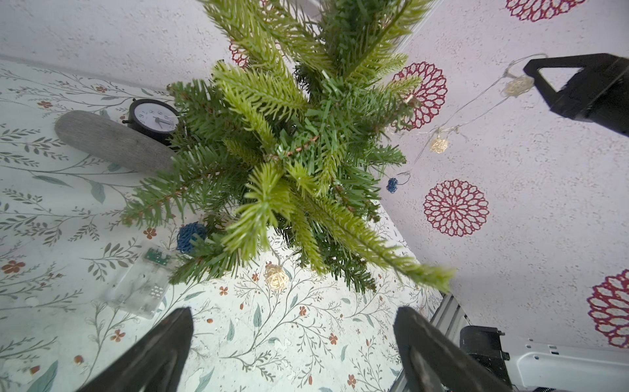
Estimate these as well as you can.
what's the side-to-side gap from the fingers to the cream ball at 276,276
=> 4.0 cm left
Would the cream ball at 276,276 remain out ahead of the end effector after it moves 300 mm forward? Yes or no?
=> No
